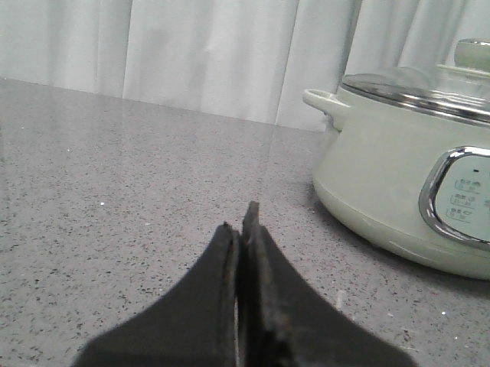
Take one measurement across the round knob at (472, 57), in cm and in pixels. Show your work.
True span ≈ 2.7 cm
Edge pixels: (472, 38), (472, 69)
Apparent span = 69 - 38 = 31 px
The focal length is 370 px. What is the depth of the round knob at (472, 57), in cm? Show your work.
Depth = focal length · true span / apparent span = 370 · 2.7 / 31 = 32.2 cm
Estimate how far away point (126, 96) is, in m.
0.772
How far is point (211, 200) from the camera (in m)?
0.383
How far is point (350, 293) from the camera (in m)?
0.274
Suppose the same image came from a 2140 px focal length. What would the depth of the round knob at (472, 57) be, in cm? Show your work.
Depth = focal length · true span / apparent span = 2140 · 2.7 / 31 = 186.4 cm
